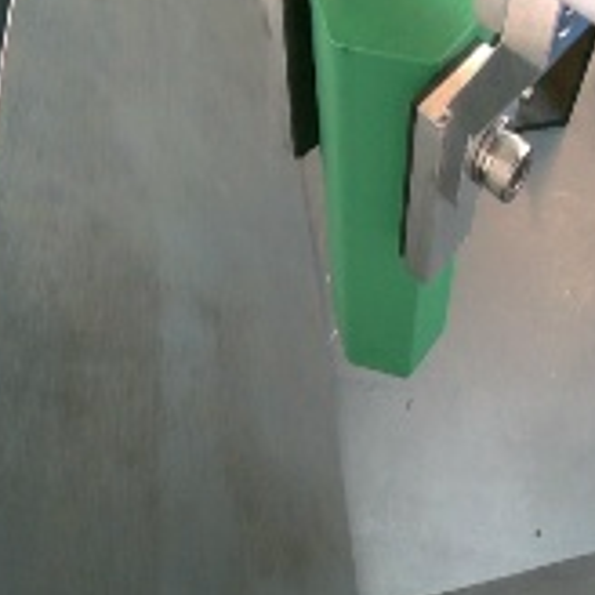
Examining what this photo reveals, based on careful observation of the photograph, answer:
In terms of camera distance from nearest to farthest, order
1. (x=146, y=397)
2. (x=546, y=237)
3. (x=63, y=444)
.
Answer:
(x=63, y=444) < (x=146, y=397) < (x=546, y=237)

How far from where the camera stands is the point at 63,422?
0.223m

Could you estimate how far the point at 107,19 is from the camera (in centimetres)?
33.3

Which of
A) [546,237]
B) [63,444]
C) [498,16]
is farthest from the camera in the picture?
[546,237]

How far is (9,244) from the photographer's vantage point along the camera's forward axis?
0.236 metres

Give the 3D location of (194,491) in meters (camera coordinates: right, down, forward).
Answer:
(-0.045, 0.063, 0.251)

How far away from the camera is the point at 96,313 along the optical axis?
25.2 cm

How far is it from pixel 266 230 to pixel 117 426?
153 mm

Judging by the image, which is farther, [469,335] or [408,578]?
[469,335]

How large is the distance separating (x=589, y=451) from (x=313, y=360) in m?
0.173

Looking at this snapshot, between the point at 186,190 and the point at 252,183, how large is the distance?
0.190 ft

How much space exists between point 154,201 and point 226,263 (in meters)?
0.047

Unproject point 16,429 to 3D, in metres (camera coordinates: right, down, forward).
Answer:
(-0.100, 0.036, 0.211)

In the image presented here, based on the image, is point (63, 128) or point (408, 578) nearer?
point (63, 128)

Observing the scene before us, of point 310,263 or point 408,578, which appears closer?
point 408,578

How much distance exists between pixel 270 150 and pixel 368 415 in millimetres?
156

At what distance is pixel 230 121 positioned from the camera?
381 mm

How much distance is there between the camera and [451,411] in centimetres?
34.7

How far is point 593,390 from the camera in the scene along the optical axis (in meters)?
0.348

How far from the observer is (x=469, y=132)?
106 millimetres

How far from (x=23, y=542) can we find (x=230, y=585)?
85mm

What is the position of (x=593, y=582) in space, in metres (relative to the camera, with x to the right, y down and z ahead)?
(0.153, 0.111, 0.280)

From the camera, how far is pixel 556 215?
408 millimetres
